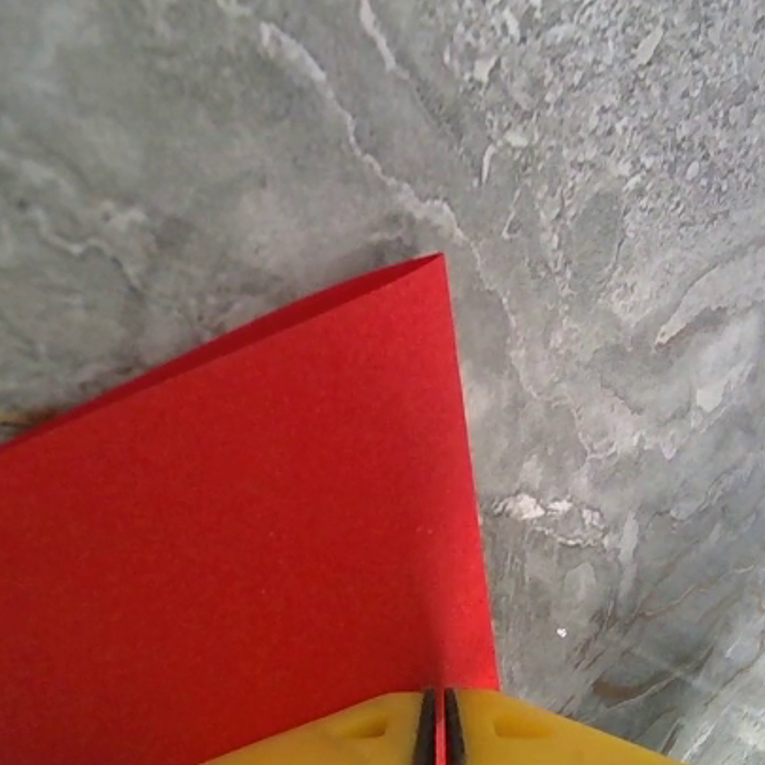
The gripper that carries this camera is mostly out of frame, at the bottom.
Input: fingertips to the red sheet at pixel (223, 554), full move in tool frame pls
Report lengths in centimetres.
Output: left 2.0 centimeters, up 3.4 centimeters and back 1.3 centimeters
